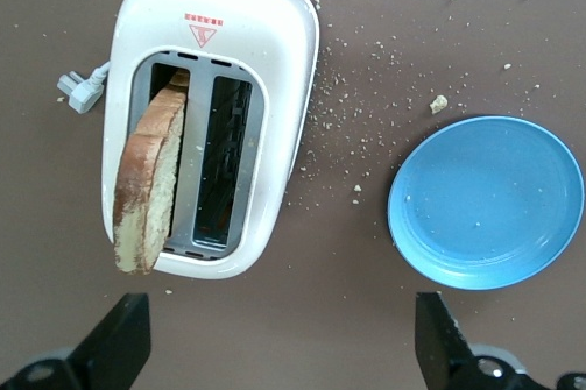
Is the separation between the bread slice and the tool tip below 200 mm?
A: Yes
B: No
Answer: A
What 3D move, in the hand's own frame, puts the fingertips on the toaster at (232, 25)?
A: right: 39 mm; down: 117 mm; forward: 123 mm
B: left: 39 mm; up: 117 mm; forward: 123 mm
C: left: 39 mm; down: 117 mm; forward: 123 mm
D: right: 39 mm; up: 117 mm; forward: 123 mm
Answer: B
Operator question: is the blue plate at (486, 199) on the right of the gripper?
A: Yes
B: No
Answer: A
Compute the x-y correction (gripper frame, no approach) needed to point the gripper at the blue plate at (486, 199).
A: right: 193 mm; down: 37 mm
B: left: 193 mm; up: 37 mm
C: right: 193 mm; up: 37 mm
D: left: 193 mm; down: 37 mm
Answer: A
